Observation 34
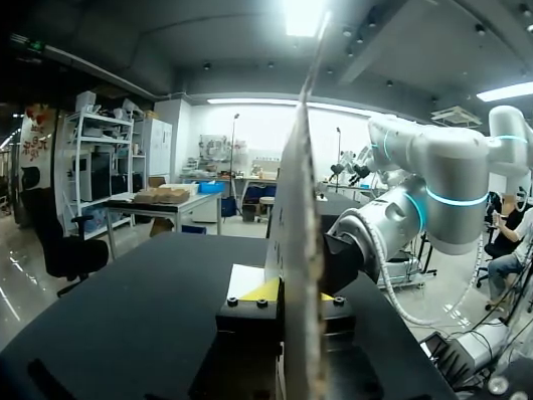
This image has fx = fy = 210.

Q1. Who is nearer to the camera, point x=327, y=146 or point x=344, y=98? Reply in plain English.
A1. Of point x=327, y=146 and point x=344, y=98, the lower depth value goes to point x=344, y=98.

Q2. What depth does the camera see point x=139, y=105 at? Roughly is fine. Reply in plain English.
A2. In this image, the depth of point x=139, y=105 is roughly 3.6 metres.

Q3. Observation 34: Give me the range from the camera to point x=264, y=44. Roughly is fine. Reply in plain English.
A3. The camera sees point x=264, y=44 at a depth of 3.1 metres.

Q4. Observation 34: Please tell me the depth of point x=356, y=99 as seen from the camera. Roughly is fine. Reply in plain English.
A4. The depth at point x=356, y=99 is 4.0 metres.

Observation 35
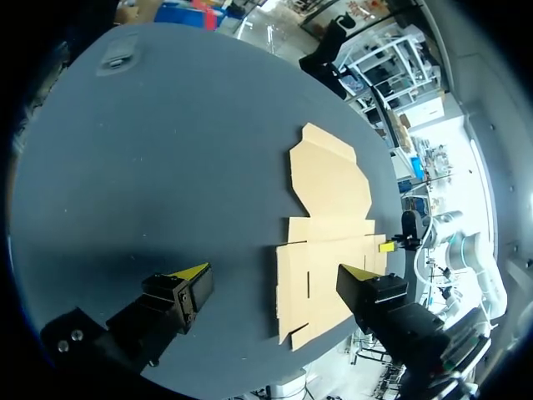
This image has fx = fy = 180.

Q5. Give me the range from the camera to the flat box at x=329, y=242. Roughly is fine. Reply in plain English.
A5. Looking through the camera, the flat box at x=329, y=242 is about 0.3 metres away.

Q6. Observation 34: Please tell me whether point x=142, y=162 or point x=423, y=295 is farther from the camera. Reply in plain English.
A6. Measured from the camera, the farther of point x=142, y=162 and point x=423, y=295 is point x=142, y=162.

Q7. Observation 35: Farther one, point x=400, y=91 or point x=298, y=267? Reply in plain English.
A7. When point x=400, y=91 and point x=298, y=267 are compared by camera distance, the farther is point x=400, y=91.

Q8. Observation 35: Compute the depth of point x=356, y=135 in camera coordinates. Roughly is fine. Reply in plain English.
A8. The z-distance from the camera to point x=356, y=135 is 0.5 metres.

